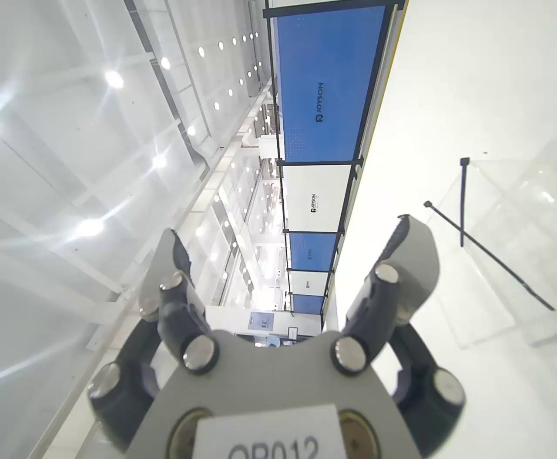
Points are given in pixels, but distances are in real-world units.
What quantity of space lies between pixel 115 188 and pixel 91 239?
1271 millimetres

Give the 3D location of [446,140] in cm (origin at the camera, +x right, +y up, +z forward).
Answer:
(18.2, 8.7, 21.7)

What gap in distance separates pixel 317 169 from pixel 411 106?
232.6cm

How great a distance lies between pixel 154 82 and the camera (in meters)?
5.29

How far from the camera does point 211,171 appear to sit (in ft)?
23.65

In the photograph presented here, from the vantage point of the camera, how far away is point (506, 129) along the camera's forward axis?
15.2 centimetres

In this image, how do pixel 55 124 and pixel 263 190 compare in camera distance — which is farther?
pixel 263 190

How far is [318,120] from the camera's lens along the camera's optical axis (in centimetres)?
212.8

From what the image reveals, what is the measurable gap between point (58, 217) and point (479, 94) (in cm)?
566.9

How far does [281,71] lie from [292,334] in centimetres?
543.2

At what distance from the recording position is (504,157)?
153 mm

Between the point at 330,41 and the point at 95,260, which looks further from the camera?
the point at 95,260

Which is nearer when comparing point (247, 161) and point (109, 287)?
point (109, 287)

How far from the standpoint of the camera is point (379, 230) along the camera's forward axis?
39.2 cm

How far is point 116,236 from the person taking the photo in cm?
475.8

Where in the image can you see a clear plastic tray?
[487,337]

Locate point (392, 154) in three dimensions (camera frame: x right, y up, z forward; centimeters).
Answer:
(19.2, 11.1, 33.9)

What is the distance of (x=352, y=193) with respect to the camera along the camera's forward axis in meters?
2.68
